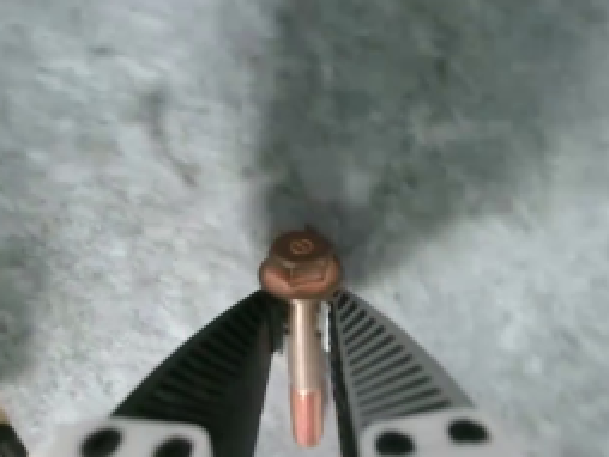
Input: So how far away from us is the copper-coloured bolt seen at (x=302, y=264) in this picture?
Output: 105 mm
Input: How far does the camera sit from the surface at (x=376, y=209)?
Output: 112 mm
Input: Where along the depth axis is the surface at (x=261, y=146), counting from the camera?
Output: 105 mm
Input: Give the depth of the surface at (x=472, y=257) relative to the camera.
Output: 117 mm
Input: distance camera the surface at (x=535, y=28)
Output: 92 mm
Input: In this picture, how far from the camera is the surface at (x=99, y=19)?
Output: 95 mm
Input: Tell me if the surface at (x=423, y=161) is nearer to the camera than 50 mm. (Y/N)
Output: N
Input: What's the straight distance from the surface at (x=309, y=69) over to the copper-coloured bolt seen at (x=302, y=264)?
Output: 44 mm
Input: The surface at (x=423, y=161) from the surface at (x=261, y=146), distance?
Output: 38 mm
